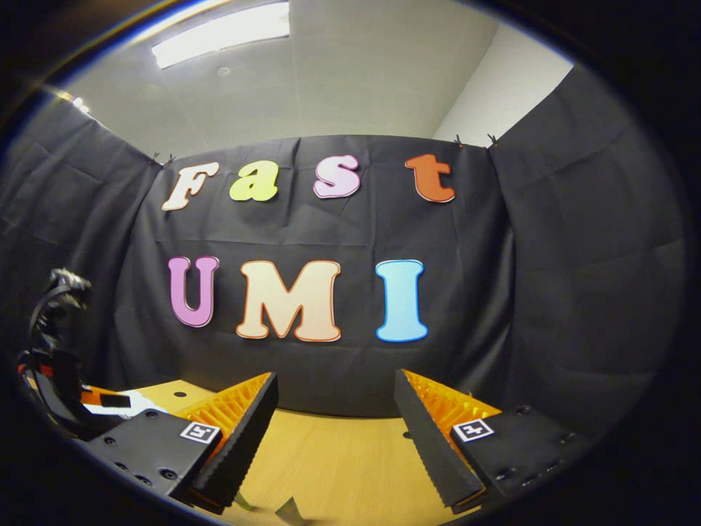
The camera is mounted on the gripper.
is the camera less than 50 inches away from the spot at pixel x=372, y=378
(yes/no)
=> Yes
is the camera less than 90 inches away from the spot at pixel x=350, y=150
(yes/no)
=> Yes
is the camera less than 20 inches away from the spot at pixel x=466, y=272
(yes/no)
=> No
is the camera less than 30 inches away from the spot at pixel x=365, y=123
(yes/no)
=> No
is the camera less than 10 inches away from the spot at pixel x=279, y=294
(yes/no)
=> No
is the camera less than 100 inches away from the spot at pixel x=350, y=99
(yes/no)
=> Yes
